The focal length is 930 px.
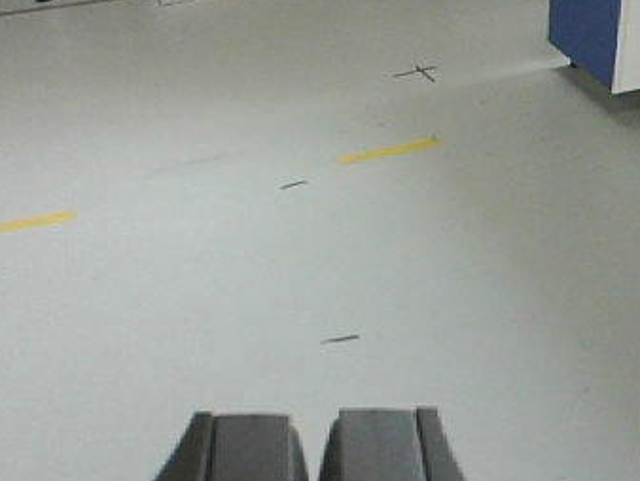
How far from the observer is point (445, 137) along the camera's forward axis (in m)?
2.347

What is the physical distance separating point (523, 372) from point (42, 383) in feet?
2.820

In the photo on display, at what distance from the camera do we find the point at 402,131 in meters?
2.395

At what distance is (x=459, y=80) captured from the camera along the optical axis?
262.1 centimetres

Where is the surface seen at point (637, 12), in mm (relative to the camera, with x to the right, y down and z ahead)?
(733, -529, 2176)

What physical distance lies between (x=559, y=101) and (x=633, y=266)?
739 mm

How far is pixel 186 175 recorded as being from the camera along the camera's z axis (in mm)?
2292

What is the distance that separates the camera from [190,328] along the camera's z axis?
5.882 feet

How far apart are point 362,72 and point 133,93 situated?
0.670m

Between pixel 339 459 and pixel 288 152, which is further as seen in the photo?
pixel 288 152

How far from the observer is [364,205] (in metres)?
2.116

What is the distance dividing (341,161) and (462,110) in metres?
0.396

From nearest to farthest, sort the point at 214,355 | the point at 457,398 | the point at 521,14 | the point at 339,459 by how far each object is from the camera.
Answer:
the point at 339,459 → the point at 457,398 → the point at 214,355 → the point at 521,14

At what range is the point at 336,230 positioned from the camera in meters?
2.042

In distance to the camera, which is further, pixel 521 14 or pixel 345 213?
pixel 521 14

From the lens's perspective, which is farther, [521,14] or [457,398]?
[521,14]

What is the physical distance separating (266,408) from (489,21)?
5.879 ft

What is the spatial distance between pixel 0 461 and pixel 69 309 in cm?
40.2

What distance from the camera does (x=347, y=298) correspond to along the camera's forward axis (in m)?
1.835

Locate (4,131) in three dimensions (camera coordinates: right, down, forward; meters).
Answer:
(-0.870, -0.301, 2.581)

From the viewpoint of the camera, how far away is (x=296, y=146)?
2.370m

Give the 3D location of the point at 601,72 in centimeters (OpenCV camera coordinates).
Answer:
(70.0, -41.8, 233.9)

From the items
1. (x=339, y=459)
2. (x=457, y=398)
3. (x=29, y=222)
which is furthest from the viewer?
(x=29, y=222)
